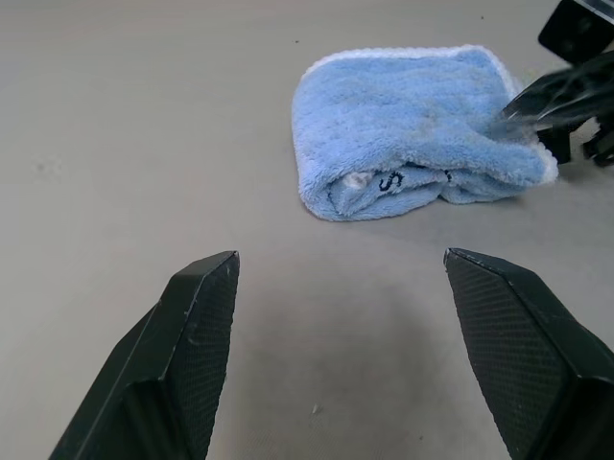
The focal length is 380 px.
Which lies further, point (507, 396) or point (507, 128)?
point (507, 128)

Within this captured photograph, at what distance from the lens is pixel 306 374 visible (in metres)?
0.15

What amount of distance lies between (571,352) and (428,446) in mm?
94

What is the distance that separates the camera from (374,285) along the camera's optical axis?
0.18m

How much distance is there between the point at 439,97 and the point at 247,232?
132 mm

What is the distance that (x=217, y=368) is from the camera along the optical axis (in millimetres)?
81

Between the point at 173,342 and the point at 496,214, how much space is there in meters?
0.21

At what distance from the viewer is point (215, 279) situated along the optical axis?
84 mm

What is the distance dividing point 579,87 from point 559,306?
0.556 feet

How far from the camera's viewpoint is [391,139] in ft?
0.60

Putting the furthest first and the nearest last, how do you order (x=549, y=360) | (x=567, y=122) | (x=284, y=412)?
(x=567, y=122), (x=284, y=412), (x=549, y=360)

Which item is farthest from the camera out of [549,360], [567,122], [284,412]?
[567,122]

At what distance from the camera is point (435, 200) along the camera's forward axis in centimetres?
22.9

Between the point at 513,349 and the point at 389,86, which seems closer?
the point at 513,349

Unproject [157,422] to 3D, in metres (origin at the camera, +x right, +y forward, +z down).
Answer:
(-0.025, 0.062, 0.032)

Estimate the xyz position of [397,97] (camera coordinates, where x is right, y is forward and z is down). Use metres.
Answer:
(0.051, 0.211, -0.076)

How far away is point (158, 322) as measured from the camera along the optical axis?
0.07m

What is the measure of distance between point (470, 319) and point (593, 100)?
0.530ft

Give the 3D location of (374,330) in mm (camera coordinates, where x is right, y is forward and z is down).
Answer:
(30, 166, 43)

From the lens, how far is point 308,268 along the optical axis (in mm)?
187

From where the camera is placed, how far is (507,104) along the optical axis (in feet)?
0.68

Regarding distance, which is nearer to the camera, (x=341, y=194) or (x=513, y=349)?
(x=513, y=349)

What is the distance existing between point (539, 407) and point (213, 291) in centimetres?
6.5
